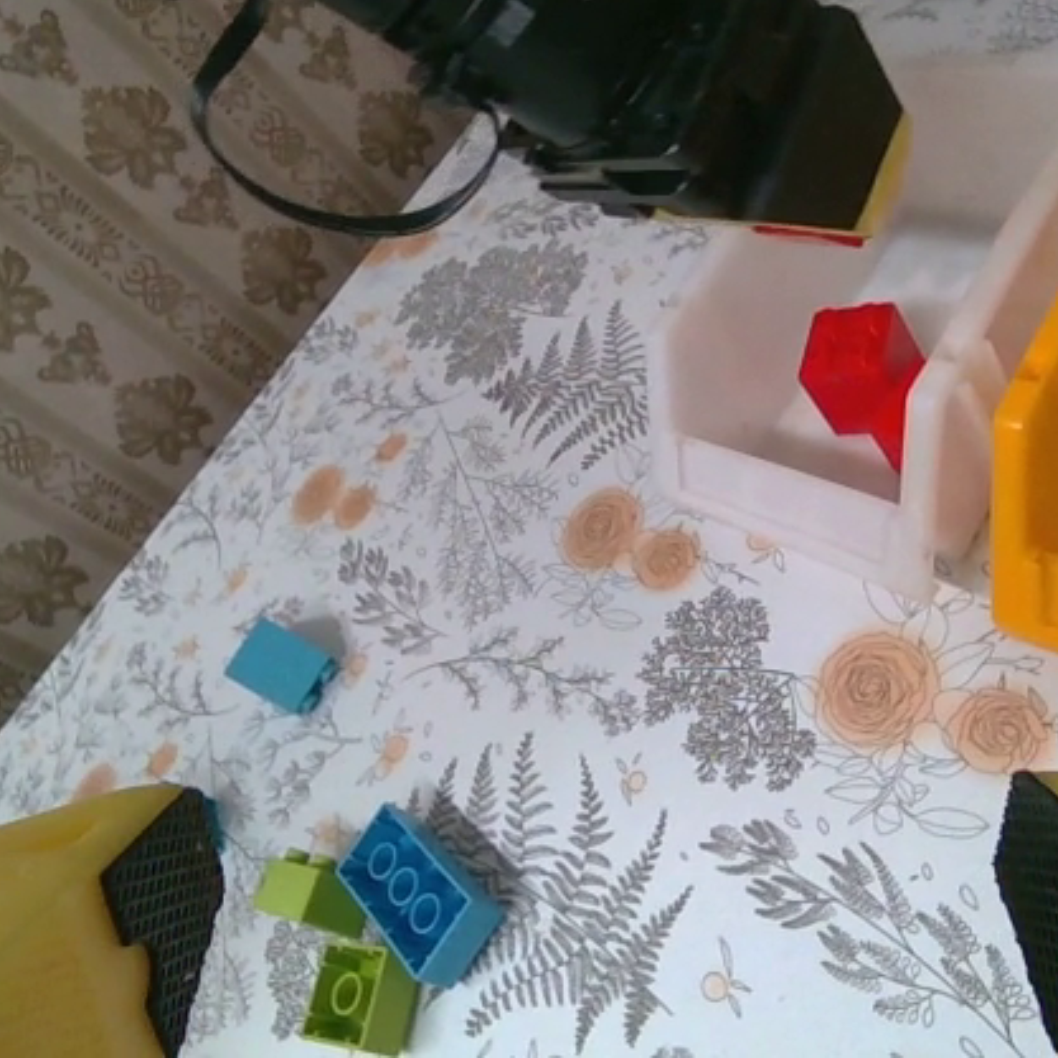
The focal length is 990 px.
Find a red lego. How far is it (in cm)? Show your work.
Location: (861, 359)
Edges: (848, 431), (876, 305)
Span in the image = √((876 - 848)² + (431 - 305)²) = 129 px
Physical span ≈ 4.8 cm
Depth = focal length × physical span / span in the image = 990 × 4.8 / 129 = 36.8 cm
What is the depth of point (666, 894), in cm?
32.4
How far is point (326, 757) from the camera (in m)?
0.45
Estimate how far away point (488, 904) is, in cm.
34.3
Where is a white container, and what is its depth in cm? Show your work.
Location: (1021, 143)
Edges: (778, 540), (961, 59)
Span in the image = √((961 - 778)² + (540 - 59)²) = 515 px
Physical span ≈ 18.2 cm
Depth = focal length × physical span / span in the image = 990 × 18.2 / 515 = 35.0 cm
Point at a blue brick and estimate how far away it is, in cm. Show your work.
Location: (422, 899)
Edges: (381, 930), (455, 860)
Span in the image = √((455 - 381)² + (930 - 860)²) = 102 px
Physical span ≈ 3.7 cm
Depth = focal length × physical span / span in the image = 990 × 3.7 / 102 = 35.9 cm
